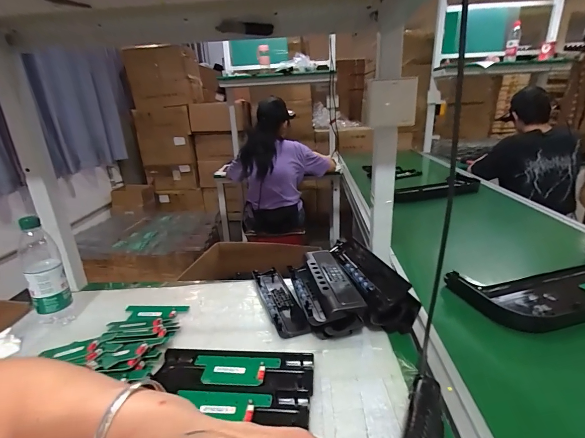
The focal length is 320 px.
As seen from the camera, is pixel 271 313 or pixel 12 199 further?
pixel 12 199

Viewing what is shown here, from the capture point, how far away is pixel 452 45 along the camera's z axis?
7.656 ft

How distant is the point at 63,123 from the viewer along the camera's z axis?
89.43 inches

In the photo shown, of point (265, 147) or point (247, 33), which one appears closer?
point (247, 33)

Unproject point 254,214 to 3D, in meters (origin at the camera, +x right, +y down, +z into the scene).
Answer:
(-0.222, -0.025, 1.859)

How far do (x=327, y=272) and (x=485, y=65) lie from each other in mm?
2218

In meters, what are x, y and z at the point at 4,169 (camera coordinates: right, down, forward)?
(-1.676, -0.291, 1.845)

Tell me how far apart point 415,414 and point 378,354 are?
0.139 metres

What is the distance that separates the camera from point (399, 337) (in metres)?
0.583

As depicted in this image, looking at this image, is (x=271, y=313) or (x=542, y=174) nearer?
(x=271, y=313)

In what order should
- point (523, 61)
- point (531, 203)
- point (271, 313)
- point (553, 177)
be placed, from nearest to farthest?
point (271, 313) → point (531, 203) → point (553, 177) → point (523, 61)

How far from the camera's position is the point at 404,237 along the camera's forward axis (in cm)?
142.1

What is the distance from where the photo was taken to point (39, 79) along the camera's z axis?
1880mm

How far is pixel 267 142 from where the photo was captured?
69.40 inches

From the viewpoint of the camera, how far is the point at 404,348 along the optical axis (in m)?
0.558

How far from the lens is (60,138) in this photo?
2261mm

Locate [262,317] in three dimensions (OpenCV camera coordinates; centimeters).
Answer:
(-6.1, 20.3, 65.3)

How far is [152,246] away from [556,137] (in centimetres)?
221.7

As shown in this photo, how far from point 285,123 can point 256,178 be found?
35.5 centimetres

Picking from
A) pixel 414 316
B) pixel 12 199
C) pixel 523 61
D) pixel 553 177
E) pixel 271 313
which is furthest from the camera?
pixel 523 61

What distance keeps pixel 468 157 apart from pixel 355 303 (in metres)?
2.010

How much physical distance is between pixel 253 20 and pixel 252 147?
1.223m

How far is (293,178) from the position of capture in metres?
1.745
